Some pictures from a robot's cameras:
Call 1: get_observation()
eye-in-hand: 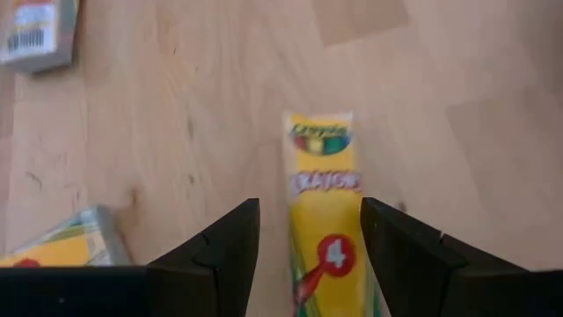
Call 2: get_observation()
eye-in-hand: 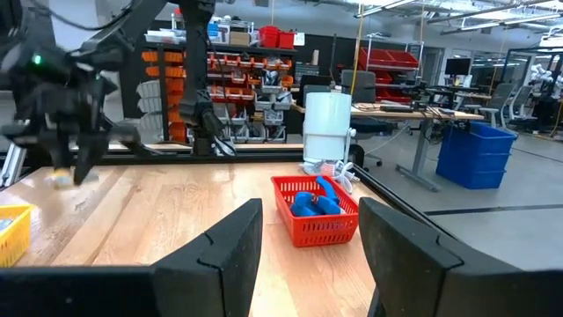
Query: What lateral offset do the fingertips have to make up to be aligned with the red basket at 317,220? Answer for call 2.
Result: 3.5 cm right
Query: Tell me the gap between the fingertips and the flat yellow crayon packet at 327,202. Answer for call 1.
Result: 0.8 cm
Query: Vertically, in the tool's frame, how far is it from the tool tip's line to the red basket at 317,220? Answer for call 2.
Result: 16.2 cm down
